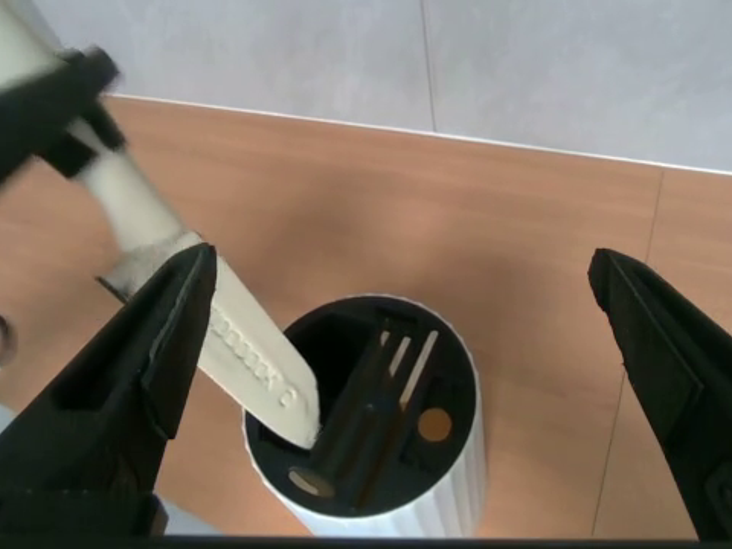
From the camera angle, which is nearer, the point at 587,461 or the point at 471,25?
the point at 587,461

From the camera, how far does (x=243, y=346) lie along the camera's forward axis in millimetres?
263

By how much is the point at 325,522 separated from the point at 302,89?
0.732 m

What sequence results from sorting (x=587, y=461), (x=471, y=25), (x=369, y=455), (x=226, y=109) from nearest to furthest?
(x=369, y=455)
(x=587, y=461)
(x=471, y=25)
(x=226, y=109)

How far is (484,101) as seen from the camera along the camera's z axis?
71.0 centimetres

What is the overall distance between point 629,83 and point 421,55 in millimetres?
270

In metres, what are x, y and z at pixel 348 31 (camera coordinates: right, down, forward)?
(-0.025, -0.349, 0.709)

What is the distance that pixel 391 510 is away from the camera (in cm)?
26.0

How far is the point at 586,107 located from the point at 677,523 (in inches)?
19.40

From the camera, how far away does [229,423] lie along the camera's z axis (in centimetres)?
54.0

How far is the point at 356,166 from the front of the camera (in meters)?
0.777

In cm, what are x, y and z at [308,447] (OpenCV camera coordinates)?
(-3.3, 10.1, 29.1)

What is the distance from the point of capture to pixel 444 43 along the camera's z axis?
2.175 feet

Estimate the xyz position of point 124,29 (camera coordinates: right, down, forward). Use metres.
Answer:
(-0.444, -0.450, 0.909)

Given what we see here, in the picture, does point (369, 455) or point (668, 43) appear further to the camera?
point (668, 43)

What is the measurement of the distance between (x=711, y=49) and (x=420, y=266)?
1.315 feet

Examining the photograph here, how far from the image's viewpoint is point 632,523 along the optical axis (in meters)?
0.412

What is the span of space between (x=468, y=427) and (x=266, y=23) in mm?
710

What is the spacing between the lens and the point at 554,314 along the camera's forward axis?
1.784 ft

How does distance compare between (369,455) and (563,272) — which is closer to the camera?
(369,455)

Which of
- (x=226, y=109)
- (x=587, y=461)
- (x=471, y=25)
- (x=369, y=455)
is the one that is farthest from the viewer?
(x=226, y=109)

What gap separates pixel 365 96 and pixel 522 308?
437 mm

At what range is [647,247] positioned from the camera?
1.880 feet
